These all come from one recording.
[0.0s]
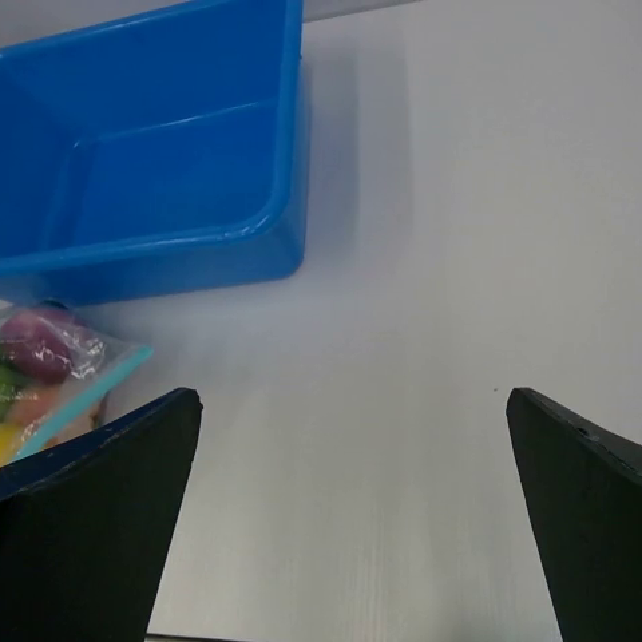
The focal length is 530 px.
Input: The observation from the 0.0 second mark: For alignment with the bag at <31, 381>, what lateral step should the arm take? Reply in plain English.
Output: My estimate is 0.271 m left.
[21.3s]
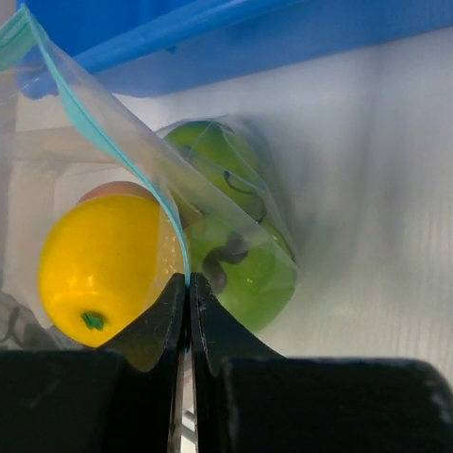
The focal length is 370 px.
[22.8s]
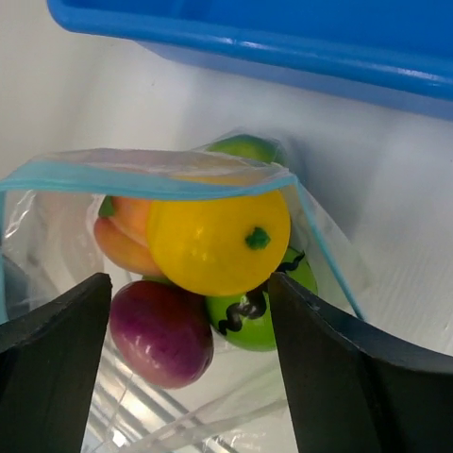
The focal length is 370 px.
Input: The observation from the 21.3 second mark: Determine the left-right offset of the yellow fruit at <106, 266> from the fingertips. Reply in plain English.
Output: About 0.035 m left.
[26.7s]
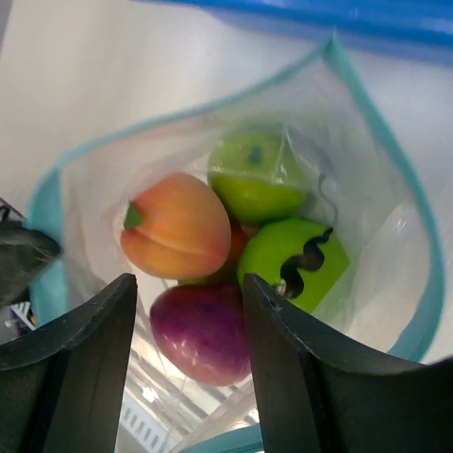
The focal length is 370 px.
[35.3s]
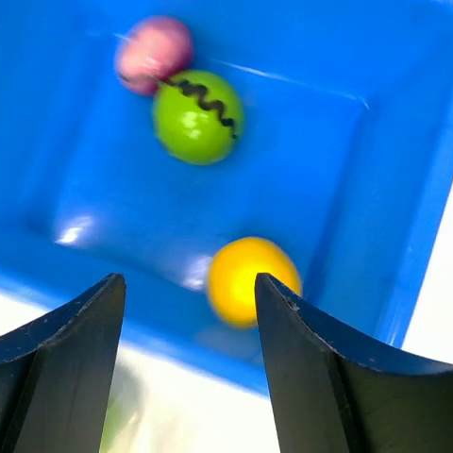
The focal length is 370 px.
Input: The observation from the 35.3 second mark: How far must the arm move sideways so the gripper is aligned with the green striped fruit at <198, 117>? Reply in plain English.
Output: About 0.005 m right, I think.
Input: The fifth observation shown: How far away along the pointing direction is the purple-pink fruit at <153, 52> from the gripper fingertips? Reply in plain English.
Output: 0.254 m or so.
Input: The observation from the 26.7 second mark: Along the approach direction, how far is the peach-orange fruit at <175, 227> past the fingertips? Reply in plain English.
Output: Something like 0.069 m.
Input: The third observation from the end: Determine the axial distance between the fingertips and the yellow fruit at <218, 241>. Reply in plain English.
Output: The yellow fruit at <218, 241> is 0.032 m ahead.
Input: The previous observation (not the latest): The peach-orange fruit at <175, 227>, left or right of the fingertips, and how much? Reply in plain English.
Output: 0.010 m left to line up with the peach-orange fruit at <175, 227>.
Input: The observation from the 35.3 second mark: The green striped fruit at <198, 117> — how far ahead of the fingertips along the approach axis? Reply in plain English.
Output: 0.186 m in the pointing direction.
